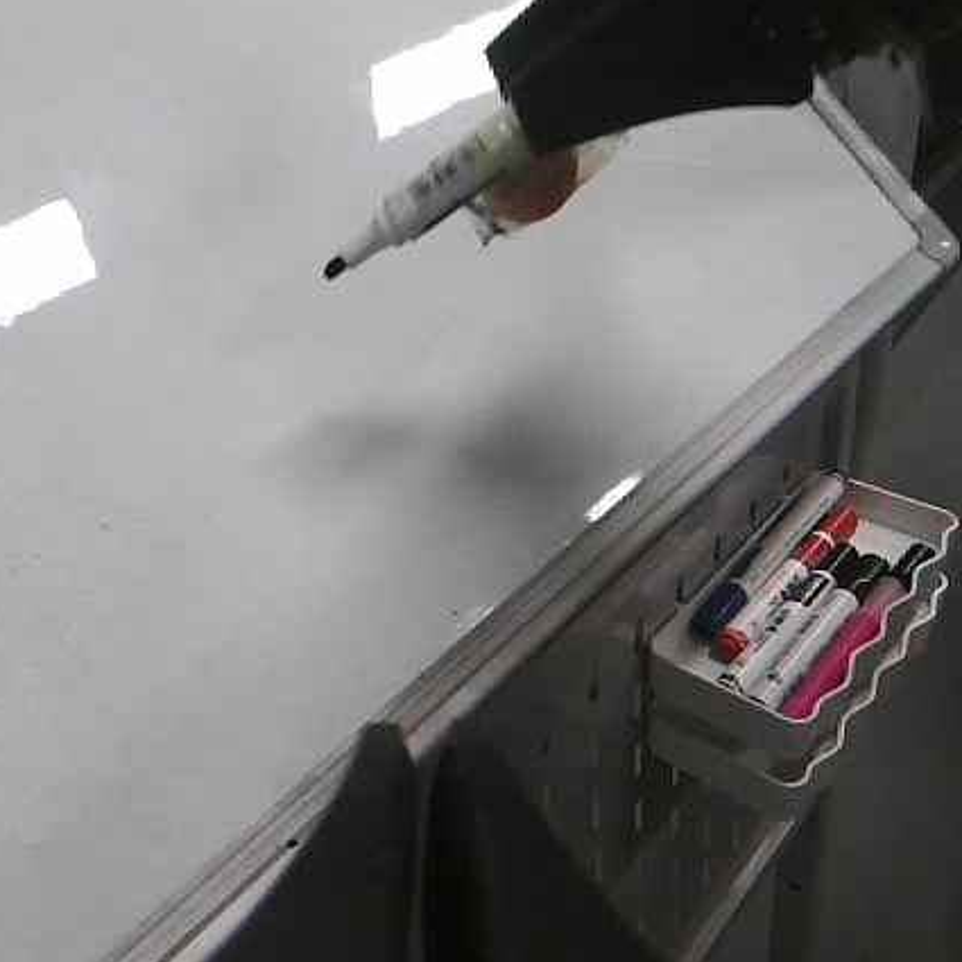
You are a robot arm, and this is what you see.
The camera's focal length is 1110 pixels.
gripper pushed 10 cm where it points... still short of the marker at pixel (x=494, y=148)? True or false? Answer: true
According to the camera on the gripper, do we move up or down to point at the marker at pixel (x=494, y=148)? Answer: up
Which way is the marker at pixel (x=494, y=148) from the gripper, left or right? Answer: right
